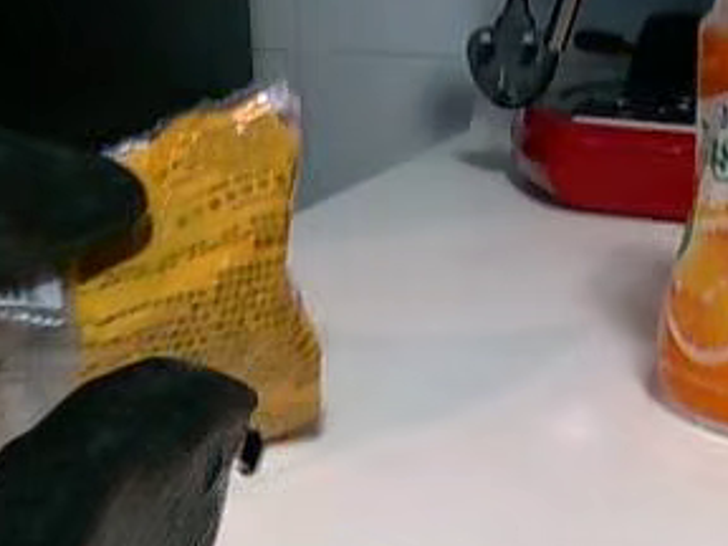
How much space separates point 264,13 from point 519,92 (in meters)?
0.29

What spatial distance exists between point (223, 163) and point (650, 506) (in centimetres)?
12.4

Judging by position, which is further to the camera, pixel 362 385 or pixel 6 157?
pixel 362 385

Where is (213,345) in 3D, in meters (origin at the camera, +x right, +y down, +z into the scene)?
(-0.033, 0.016, 0.236)

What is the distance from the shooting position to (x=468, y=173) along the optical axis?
1.830 ft

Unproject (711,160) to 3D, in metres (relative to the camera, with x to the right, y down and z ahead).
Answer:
(0.086, -0.028, 0.246)

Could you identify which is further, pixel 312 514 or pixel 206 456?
pixel 312 514

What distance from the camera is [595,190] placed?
18.73 inches

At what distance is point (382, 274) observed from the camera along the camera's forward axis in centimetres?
38.9

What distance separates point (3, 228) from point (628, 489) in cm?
14.2

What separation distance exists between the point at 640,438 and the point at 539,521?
0.159 feet

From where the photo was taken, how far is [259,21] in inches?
29.68

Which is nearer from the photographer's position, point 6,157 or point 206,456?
point 206,456

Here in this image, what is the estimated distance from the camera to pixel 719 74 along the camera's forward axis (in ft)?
0.79

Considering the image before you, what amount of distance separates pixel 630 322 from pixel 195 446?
0.26 meters

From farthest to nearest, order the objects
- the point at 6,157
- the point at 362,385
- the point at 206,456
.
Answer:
the point at 362,385
the point at 6,157
the point at 206,456

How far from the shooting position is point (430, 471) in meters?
0.23

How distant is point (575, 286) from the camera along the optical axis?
1.215 ft

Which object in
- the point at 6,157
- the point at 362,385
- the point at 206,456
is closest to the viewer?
the point at 206,456

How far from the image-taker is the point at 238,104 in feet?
0.82

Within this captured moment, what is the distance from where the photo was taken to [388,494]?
225mm

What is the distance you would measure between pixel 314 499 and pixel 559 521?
5.3cm

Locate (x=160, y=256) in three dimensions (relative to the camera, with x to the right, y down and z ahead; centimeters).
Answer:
(-4.5, -0.3, 23.5)
